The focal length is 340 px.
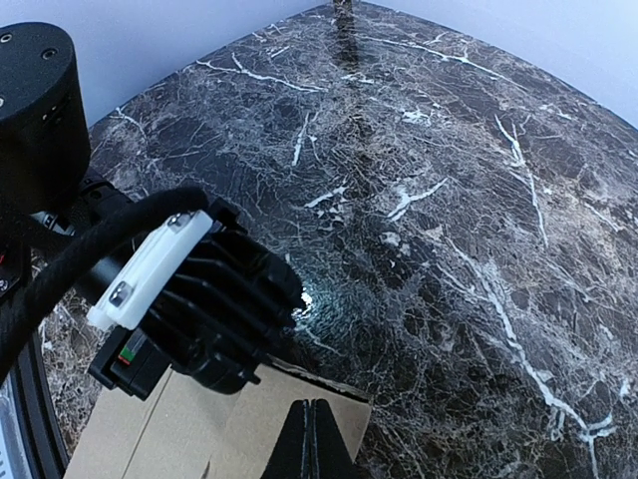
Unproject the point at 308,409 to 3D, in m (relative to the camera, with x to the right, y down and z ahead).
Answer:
(0.000, 0.045, 0.084)

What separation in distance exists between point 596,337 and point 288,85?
43.0 centimetres

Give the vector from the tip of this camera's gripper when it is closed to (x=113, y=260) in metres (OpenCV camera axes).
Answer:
(-0.086, -0.043, 0.039)

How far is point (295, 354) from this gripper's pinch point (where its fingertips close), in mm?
135

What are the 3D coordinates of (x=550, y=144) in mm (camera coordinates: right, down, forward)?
(255, -102, 289)

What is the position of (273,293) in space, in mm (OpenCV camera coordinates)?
(-8, 11, 72)

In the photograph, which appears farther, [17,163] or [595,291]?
[595,291]

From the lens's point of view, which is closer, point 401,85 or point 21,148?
point 21,148

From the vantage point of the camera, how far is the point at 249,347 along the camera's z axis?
0.07 metres

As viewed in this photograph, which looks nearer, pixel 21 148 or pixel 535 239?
pixel 21 148

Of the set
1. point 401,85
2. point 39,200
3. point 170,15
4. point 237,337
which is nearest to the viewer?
point 237,337

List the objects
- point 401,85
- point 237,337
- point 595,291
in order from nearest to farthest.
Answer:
point 237,337
point 595,291
point 401,85

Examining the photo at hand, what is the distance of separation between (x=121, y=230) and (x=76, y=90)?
0.08 meters

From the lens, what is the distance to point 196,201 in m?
0.08

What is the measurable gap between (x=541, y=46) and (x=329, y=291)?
18.61 inches

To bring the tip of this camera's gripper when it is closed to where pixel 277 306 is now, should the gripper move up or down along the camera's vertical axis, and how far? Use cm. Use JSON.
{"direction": "up", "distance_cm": 3.8}

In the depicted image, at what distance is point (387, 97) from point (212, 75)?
278mm

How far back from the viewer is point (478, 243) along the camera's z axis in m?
0.25

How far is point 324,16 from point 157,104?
34.6cm

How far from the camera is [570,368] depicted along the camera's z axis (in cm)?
17.9

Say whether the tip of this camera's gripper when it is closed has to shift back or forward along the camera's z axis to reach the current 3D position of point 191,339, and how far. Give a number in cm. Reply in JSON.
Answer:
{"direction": "back", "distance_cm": 2.9}

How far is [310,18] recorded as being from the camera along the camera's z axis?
0.55m

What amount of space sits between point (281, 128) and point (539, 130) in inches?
11.39

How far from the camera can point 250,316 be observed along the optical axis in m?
0.07

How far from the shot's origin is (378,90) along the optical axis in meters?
0.38

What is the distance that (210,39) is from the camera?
53.4 centimetres

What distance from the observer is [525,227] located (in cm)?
24.5
